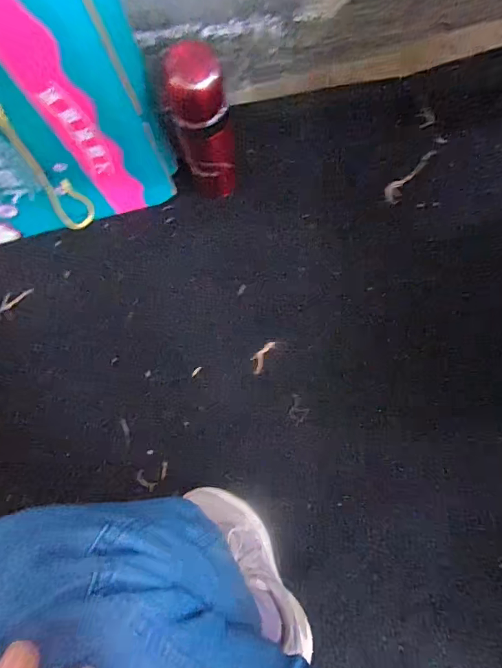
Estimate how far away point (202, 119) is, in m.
0.485
